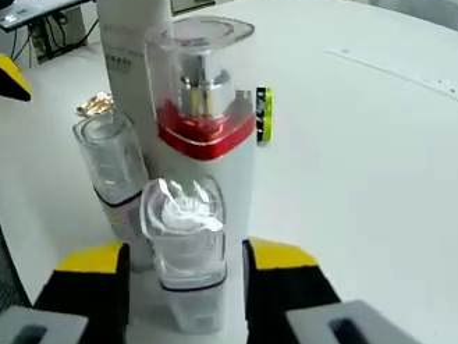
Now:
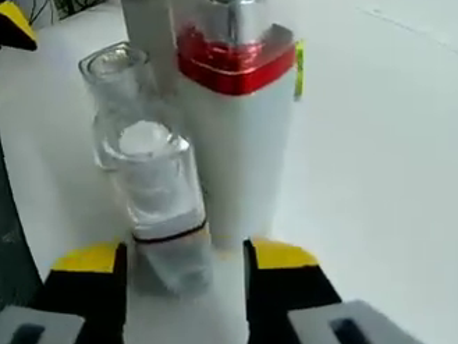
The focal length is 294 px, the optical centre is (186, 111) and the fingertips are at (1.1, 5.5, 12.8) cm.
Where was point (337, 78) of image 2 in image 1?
[305, 119]
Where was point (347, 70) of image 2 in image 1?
[314, 111]
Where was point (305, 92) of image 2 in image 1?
[273, 136]
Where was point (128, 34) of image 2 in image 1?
[113, 99]
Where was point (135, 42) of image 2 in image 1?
[120, 106]
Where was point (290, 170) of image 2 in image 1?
[262, 207]
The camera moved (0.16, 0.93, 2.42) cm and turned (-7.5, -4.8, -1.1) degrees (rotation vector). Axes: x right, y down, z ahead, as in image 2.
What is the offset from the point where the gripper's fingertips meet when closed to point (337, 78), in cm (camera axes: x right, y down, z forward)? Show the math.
Match in image 1: (305, 119)
Lens distortion: too large to triangulate
Depth ≈ 28.5 cm
Right of the camera ≈ 16.3 cm
Down from the camera ≈ -3.6 cm
From the fingertips = (right, down, depth) − fingertips = (16.3, -3.6, 28.5) − (1.1, 5.5, 12.8) = (15.2, -9.1, 15.7) cm
Between the fingers? no
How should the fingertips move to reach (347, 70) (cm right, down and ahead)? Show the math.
Match in image 1: (314, 111)
Lens distortion: too large to triangulate
Depth ≈ 29.5 cm
Right of the camera ≈ 18.3 cm
Down from the camera ≈ -4.7 cm
From the fingertips = (right, down, depth) − fingertips = (18.3, -4.7, 29.5) − (1.1, 5.5, 12.8) = (17.2, -10.2, 16.7) cm
Between the fingers? no
